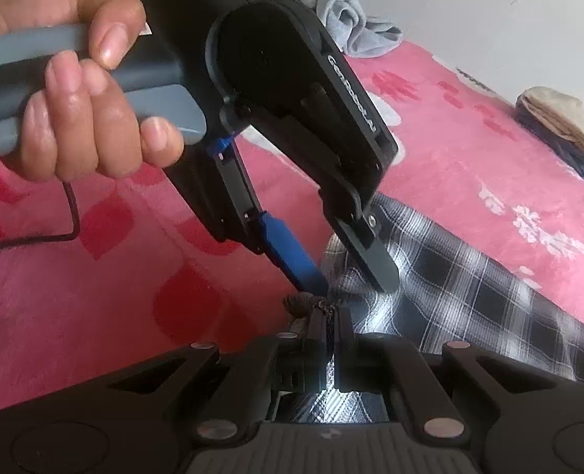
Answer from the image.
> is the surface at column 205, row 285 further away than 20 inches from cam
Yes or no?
No
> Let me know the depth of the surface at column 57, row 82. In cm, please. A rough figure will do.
About 10 centimeters.
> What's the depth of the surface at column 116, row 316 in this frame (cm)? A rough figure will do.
20 centimeters or so.
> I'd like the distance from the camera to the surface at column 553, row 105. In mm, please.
Depth: 630 millimeters.
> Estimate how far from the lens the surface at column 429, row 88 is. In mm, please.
The depth is 632 millimeters.
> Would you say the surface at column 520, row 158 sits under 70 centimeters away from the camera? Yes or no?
Yes
